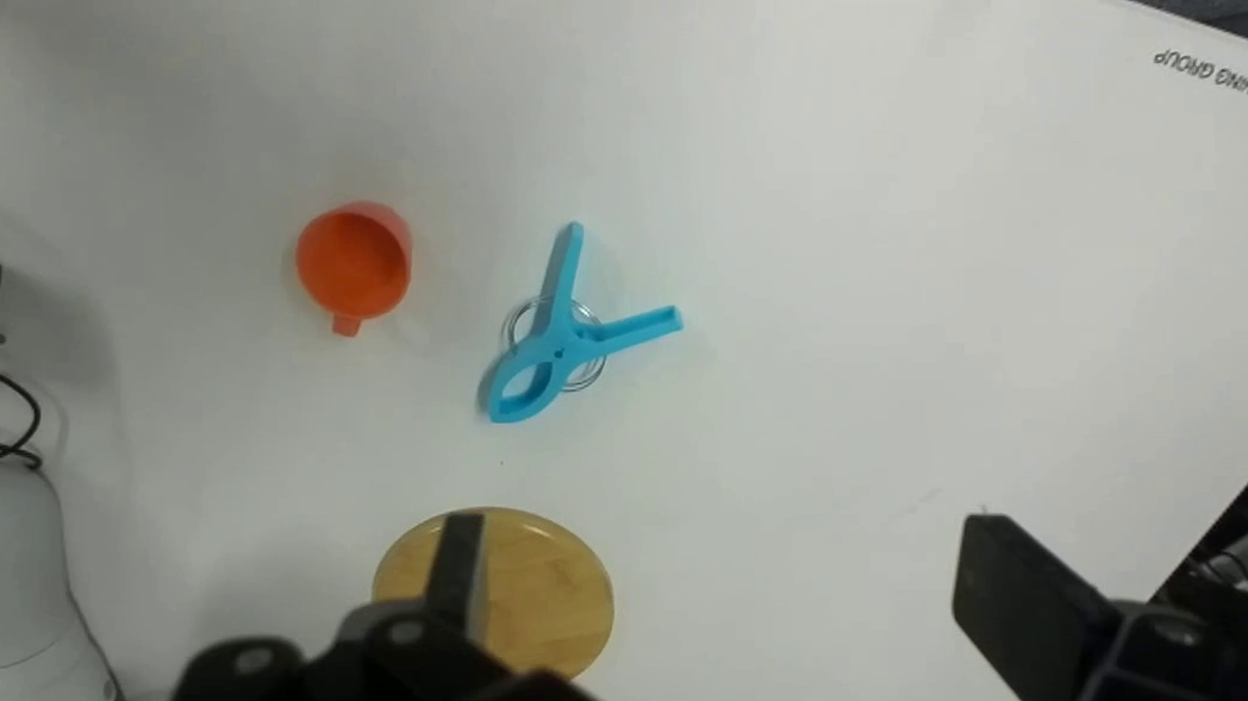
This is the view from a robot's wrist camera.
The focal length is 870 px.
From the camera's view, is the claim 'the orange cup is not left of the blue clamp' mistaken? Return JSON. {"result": "yes"}
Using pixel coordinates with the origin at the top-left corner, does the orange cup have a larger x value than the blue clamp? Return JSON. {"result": "no"}
